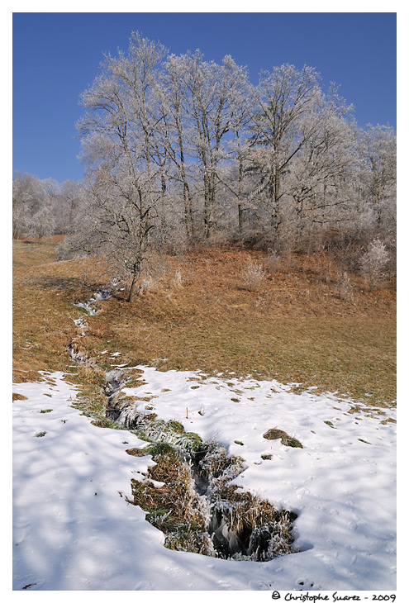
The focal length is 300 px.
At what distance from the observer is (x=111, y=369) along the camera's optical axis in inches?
316

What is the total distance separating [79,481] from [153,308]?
405 inches

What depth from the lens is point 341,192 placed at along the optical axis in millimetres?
25203

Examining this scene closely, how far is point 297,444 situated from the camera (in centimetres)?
482

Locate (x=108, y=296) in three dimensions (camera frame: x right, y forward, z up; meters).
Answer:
(-4.56, 14.37, 0.22)

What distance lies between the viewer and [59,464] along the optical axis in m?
3.54

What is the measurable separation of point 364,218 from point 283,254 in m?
8.25

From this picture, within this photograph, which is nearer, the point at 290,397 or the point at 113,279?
the point at 290,397

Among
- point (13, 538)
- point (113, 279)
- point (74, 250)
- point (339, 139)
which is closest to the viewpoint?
point (13, 538)

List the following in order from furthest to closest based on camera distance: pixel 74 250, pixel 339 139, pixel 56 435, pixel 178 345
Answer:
pixel 339 139
pixel 74 250
pixel 178 345
pixel 56 435

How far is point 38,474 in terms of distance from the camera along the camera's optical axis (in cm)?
329

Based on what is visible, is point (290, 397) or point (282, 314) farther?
point (282, 314)

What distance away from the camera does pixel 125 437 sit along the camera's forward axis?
15.5 ft

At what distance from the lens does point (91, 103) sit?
18672 millimetres

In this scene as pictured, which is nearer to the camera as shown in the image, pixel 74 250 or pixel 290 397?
pixel 290 397

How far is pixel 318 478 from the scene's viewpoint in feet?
13.0

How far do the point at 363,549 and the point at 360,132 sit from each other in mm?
33890

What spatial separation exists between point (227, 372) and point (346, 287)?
11.9m

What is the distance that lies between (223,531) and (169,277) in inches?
532

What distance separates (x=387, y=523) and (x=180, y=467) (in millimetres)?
2508

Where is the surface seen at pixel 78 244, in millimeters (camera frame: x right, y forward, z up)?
(-5295, 12734, 2421)

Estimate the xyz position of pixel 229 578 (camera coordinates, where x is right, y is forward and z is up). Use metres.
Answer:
(0.20, 2.46, -2.26)

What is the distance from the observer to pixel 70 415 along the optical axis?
16.3ft
